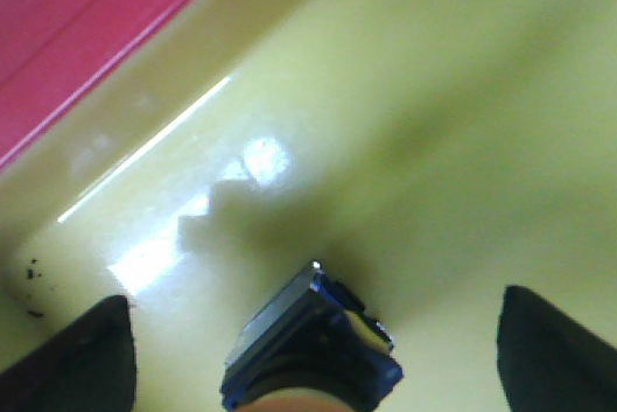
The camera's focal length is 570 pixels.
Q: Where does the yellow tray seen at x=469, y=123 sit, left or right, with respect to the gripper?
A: Right for the yellow tray seen at x=469, y=123.
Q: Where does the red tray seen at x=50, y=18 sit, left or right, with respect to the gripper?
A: Left for the red tray seen at x=50, y=18.
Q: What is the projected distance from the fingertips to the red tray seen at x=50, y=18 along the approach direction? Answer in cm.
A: About 7.0 cm.
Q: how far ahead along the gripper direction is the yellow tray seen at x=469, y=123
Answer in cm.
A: Looks like 6.1 cm.
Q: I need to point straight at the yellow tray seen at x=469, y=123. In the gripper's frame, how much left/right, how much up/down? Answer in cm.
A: Move 4.1 cm to the right and 2.8 cm up.
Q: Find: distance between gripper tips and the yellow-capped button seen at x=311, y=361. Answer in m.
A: Around 0.020 m, I'd say.
